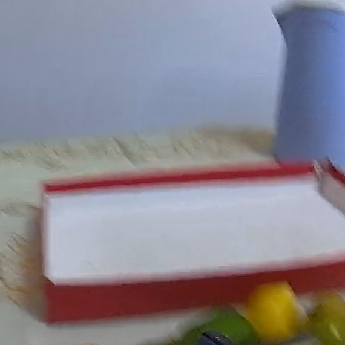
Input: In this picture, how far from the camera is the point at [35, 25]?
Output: 1.22 m.
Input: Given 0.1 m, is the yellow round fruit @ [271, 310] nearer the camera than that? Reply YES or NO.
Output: NO.
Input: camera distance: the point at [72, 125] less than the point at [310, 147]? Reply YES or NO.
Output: NO.
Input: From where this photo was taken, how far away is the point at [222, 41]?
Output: 1.18 m.
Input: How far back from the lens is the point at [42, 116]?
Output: 1.30 m.
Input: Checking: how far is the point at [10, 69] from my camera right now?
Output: 1.26 m.
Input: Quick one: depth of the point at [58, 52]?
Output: 1.24 m.
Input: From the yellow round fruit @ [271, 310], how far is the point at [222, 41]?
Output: 1.02 m.
